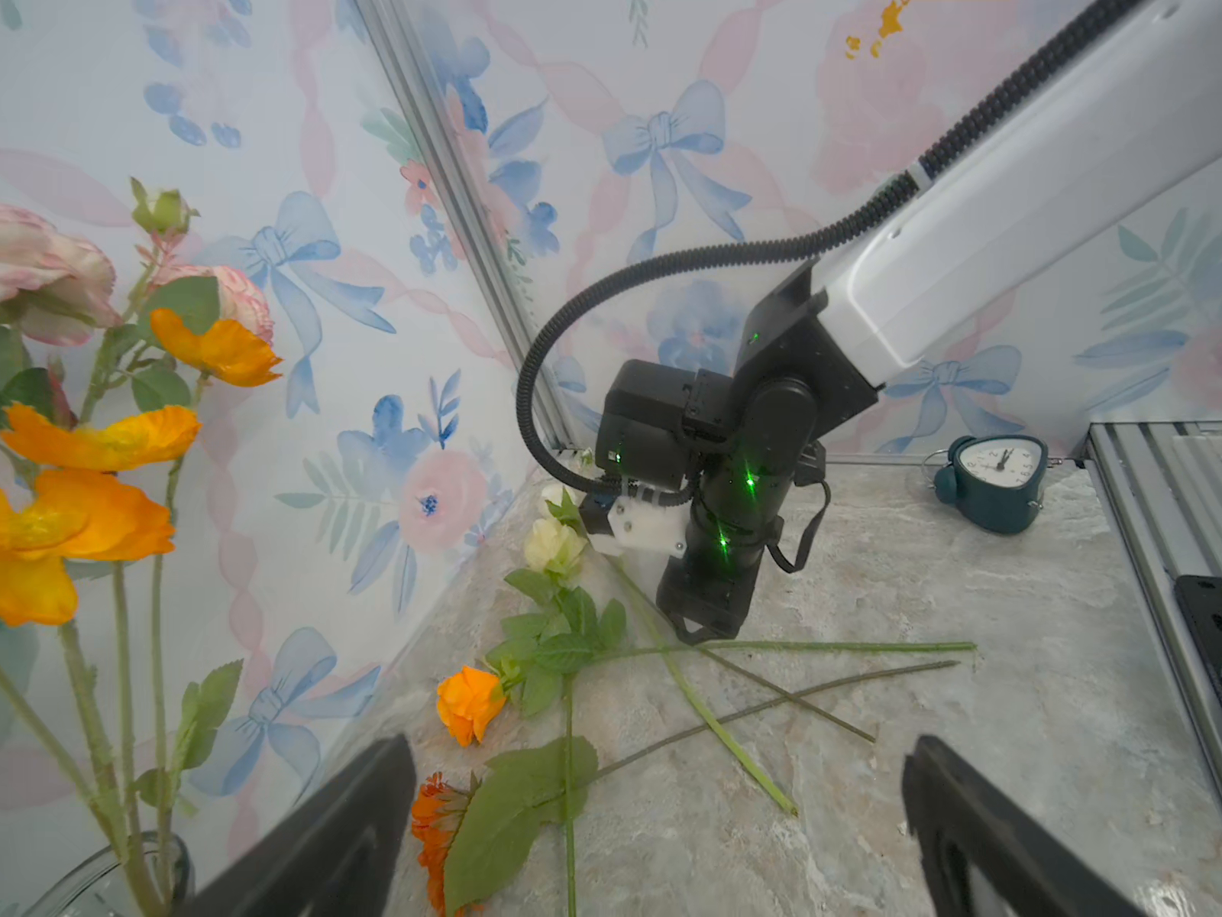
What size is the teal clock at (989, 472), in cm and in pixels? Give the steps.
Actual size ≈ 9.2 cm
Opposite edges: (982, 527), (995, 436)
Apparent size = √((995 - 982)² + (527 - 436)²) = 92 px
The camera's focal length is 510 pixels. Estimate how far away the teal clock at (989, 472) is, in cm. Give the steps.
Depth = focal length × actual size / apparent size = 510 × 9.2 / 92 = 51.0 cm
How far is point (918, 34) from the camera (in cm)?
43.0
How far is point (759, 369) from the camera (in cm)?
26.2
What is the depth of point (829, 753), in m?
0.40
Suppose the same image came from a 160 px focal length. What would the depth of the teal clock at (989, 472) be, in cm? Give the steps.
Depth = focal length × actual size / apparent size = 160 × 9.2 / 92 = 16.0 cm
